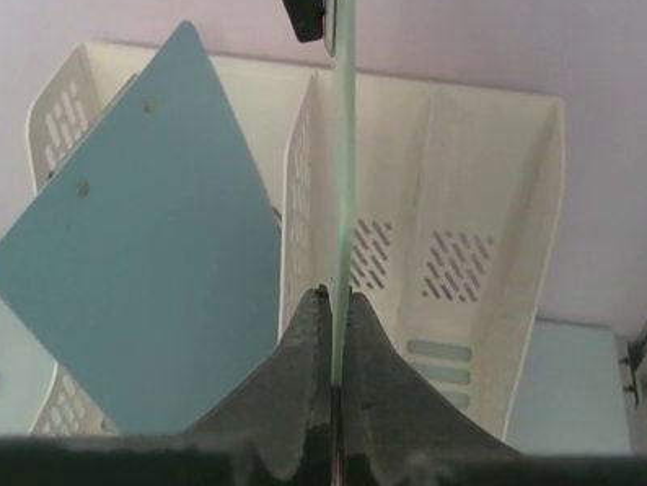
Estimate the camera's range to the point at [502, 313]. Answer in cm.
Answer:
54.8cm.
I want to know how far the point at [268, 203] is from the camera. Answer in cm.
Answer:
53.9cm.
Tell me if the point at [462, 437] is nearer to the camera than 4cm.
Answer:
No.
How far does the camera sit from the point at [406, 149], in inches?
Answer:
19.3in.
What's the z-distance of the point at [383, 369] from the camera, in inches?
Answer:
3.9in.
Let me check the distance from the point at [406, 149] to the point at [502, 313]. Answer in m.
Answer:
0.157m.
